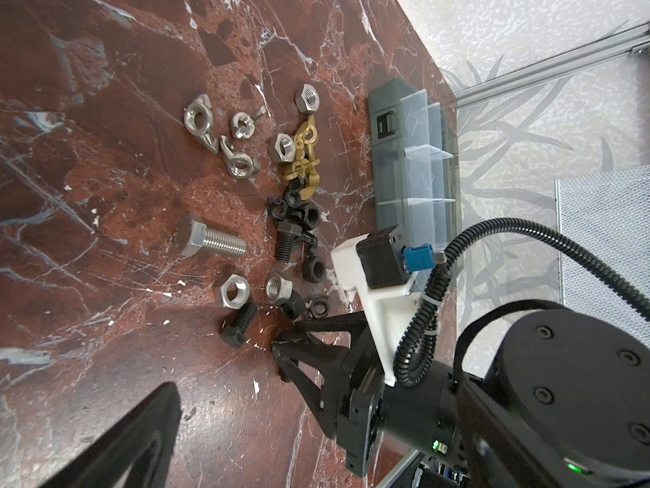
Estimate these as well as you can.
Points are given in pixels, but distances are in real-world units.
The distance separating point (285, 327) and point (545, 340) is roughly 7.8in.
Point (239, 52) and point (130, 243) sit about 6.7in from each other.
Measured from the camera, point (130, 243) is 6.6in away.
